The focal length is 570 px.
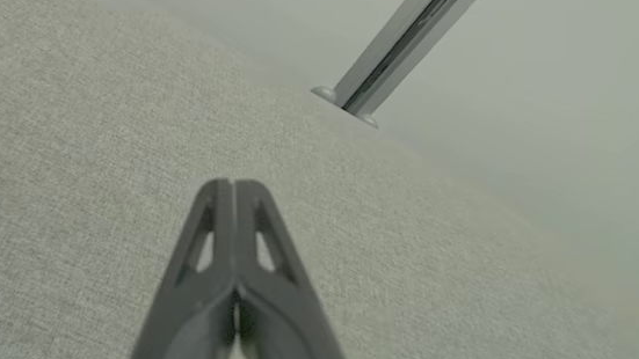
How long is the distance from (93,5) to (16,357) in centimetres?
26.1

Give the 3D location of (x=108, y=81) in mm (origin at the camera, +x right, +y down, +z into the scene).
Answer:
(-116, -55, 301)

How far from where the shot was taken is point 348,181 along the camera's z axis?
1.245 ft

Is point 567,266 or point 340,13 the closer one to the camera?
point 567,266

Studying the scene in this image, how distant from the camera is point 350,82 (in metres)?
0.827

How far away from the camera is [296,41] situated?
0.778 metres

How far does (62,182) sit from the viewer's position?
23.2 centimetres

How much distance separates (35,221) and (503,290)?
30.6 cm

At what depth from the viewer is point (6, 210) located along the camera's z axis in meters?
0.206

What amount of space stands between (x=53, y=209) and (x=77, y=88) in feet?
0.283

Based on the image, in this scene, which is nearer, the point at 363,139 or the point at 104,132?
the point at 104,132

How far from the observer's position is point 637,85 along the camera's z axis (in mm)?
816

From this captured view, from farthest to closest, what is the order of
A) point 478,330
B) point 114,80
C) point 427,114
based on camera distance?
point 427,114, point 478,330, point 114,80

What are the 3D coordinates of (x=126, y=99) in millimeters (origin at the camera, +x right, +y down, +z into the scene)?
(-105, -45, 300)

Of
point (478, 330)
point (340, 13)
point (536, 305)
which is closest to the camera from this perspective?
point (478, 330)

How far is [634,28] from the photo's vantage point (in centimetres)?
76.7

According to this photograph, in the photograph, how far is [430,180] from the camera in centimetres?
47.6

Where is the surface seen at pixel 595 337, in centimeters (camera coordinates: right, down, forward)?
(19.7, 11.3, 43.4)

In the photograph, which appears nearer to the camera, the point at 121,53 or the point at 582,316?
the point at 121,53

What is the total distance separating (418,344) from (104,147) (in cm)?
18.6

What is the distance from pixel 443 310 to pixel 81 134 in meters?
0.221

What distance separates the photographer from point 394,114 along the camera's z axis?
84.4 centimetres

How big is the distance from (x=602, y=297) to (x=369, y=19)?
439 millimetres
